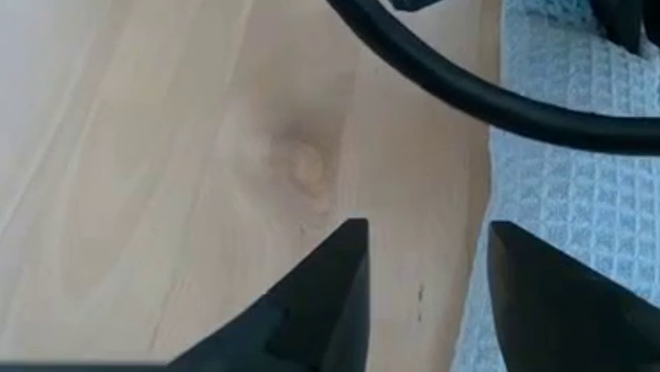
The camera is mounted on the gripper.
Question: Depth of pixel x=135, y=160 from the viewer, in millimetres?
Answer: 204mm.

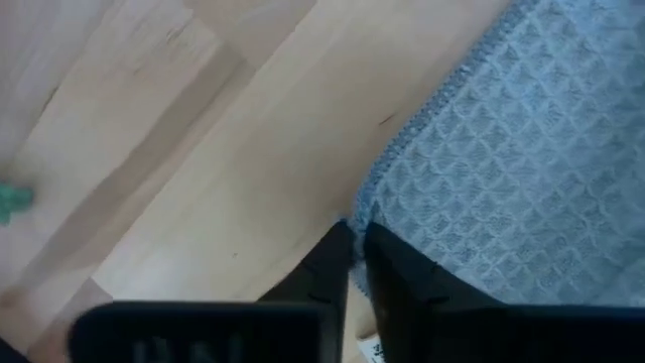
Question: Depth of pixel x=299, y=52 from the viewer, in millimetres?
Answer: 92mm.

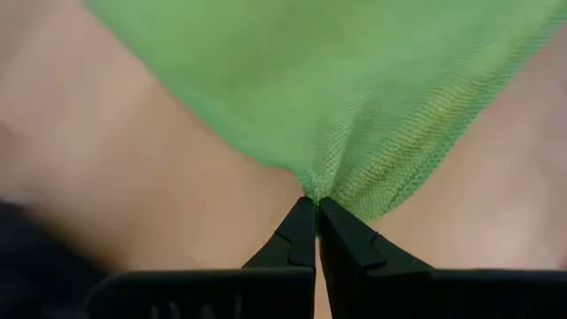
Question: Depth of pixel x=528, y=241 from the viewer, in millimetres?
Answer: 242mm.

